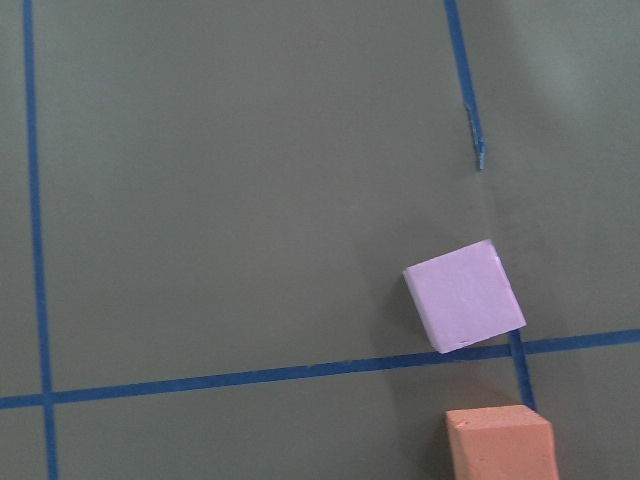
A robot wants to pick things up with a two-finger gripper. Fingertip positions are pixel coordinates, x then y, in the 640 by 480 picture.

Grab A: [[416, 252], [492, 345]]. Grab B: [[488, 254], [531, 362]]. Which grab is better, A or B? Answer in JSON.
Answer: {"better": "A", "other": "finger_hits_object"}

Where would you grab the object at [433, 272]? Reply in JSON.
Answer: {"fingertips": [[403, 316], [512, 276]]}

